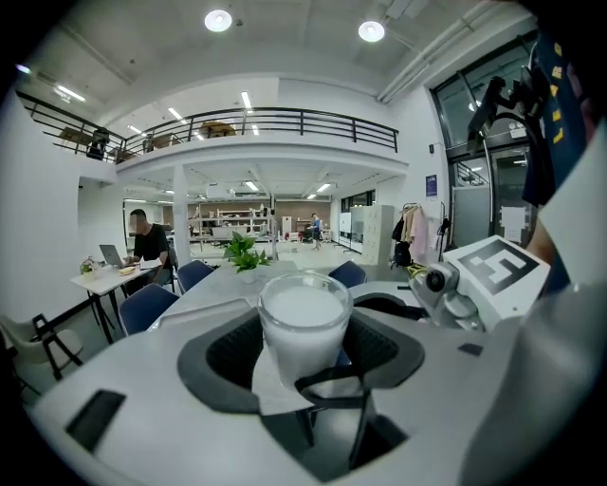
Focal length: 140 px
<question>Distance of the point at 304,246 from the lens?</question>
<answer>586 cm</answer>
<question>In terms of distance from the camera, does the point at 334,276 exceed the point at 362,121? Reply YES or NO.</question>
<answer>NO</answer>
<question>Compute the depth of the point at 225,125 in camera coordinates.</question>
<answer>251 cm</answer>
